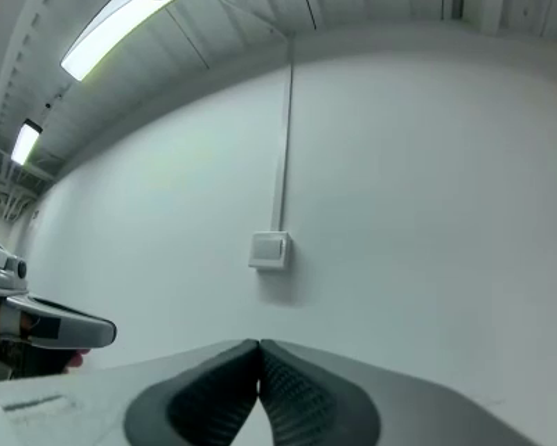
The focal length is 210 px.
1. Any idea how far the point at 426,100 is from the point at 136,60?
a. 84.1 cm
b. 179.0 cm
b
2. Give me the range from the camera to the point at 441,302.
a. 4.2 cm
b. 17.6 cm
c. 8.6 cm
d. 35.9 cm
d
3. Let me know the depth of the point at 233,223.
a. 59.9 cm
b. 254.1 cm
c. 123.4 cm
a
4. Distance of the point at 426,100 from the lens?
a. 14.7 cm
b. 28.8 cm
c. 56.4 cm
c
